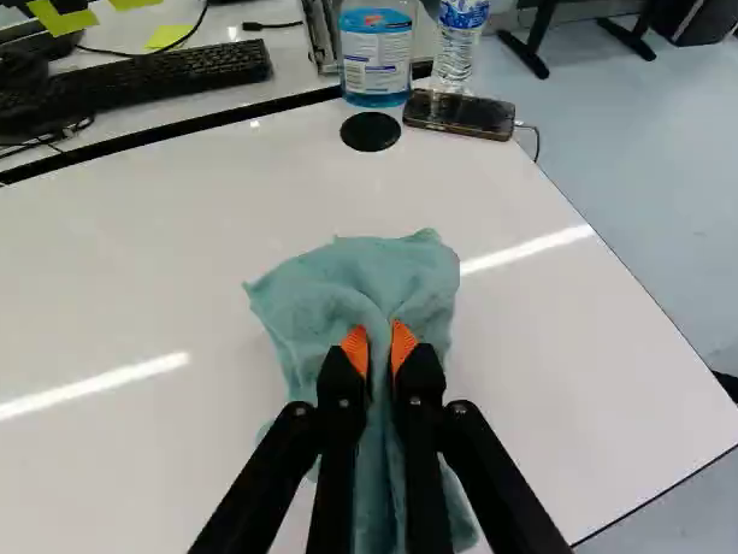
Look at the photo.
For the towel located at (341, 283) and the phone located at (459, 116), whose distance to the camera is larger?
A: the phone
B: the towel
A

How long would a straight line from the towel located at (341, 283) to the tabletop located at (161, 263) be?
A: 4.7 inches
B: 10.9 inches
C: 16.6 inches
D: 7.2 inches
B

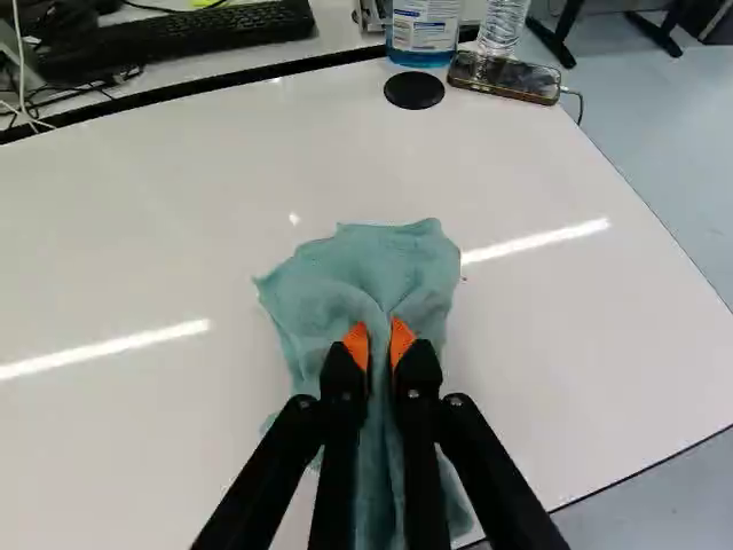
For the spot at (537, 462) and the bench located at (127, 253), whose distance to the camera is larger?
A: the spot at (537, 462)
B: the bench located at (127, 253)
B

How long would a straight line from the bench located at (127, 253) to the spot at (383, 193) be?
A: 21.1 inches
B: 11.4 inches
B

